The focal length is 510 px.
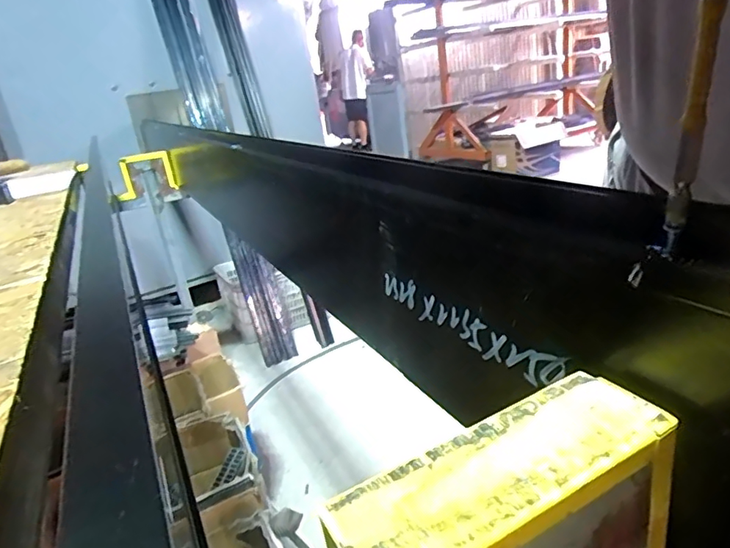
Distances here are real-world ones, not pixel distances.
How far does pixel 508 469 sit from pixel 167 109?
7.713 feet

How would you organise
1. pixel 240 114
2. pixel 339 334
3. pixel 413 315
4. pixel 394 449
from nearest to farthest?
pixel 413 315 < pixel 394 449 < pixel 339 334 < pixel 240 114

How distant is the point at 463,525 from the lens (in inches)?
6.09

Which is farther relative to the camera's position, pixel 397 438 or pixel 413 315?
pixel 397 438

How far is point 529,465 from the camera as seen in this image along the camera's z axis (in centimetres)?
17.3

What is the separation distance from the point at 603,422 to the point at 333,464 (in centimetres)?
141.7

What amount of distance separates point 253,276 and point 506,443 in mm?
2048

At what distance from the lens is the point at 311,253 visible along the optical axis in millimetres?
1878

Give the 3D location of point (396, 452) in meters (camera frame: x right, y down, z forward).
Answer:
(0.090, 0.506, 1.455)

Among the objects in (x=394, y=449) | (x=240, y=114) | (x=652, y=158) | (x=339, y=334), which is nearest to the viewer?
(x=652, y=158)

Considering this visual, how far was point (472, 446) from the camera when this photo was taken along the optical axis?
185 millimetres

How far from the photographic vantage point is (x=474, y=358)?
0.304 m

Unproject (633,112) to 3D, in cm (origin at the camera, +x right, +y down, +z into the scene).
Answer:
(16.0, -9.6, 30.7)

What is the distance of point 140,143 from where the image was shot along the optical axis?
205.0 centimetres

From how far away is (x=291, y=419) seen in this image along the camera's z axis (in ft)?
5.769

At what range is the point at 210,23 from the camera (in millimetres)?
2345

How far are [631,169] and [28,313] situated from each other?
0.458 metres

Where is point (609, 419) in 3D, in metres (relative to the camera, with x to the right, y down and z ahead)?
(0.090, 0.053, 0.190)

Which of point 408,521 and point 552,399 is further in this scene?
point 552,399

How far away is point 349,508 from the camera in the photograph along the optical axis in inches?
6.54

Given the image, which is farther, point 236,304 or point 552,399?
point 236,304

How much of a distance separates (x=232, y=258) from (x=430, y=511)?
2415 millimetres
